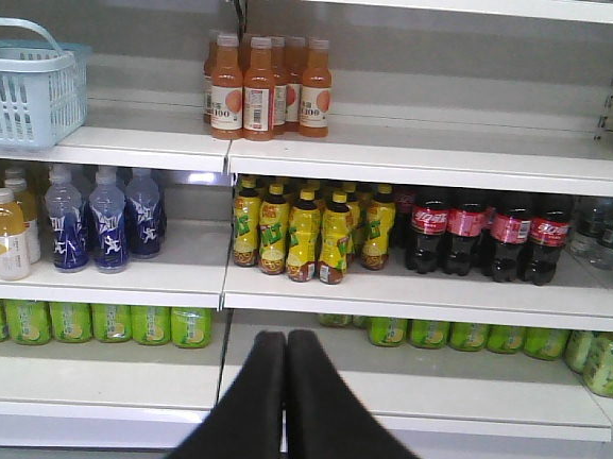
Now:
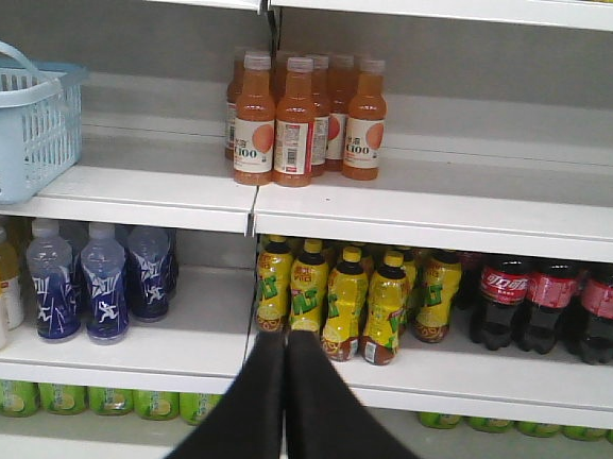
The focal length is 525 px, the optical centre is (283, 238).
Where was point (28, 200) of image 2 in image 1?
[51, 148]
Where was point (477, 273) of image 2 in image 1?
[408, 215]
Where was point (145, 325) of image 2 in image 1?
[141, 261]
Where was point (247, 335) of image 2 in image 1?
[225, 266]
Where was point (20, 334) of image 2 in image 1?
[40, 267]
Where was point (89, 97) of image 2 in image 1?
[91, 73]
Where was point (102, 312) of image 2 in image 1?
[108, 246]
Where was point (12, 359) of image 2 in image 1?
[34, 283]
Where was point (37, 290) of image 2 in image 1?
[54, 228]
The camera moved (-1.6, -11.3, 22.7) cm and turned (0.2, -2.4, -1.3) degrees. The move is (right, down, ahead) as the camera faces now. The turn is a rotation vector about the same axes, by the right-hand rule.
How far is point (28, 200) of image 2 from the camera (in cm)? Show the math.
Match in image 1: (51, 148)
Lens distortion: small
With the camera's turn undone = (51, 148) rotated by (-0.2, 2.4, 1.3) degrees = (79, 147)
Shift in y = 147 - 200 = -53 px
Pixels from centre = 147 - 238 = -91 px
Depth = (focal length * move down - pixels from centre * move ahead) / shift = (525 * (-11.3) - (-91) * 22.7) / (-53) = (-5932.5 - (-2065.7)) / (-53) = -3866.8 / (-53) = 73.0 cm
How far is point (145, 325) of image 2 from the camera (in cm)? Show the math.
Match in image 1: (141, 261)
Lens distortion: small
With the camera's turn undone = (141, 261) rotated by (-0.2, 2.4, 1.3) degrees = (164, 260)
Shift in y = 260 - 325 = -65 px
Pixels from centre = 260 - 238 = 22 px
Depth = (focal length * move down - pixels from centre * move ahead) / shift = (525 * (-11.3) - 22 * 22.7) / (-65) = (-5932.5 - 499.4) / (-65) = -6431.9 / (-65) = 99.0 cm
